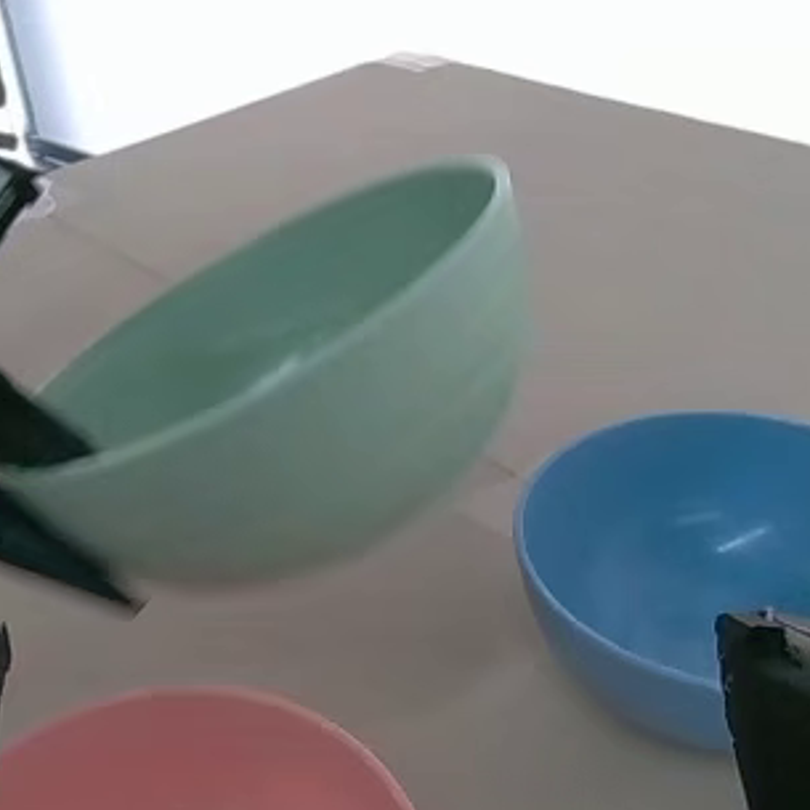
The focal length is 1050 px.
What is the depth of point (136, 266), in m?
0.628
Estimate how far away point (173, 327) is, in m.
0.323
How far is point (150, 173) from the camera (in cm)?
75.0
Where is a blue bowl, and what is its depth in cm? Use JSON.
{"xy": [678, 521], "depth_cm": 36.5}
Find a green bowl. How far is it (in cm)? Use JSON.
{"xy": [274, 415], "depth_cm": 19.6}
